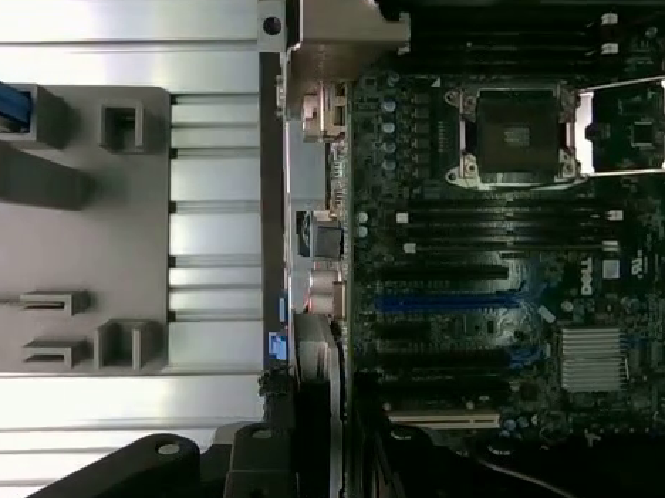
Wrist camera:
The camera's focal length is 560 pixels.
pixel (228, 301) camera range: 405 mm
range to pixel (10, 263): 387 mm
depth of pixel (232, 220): 403 mm
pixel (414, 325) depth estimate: 401 mm
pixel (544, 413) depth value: 412 mm
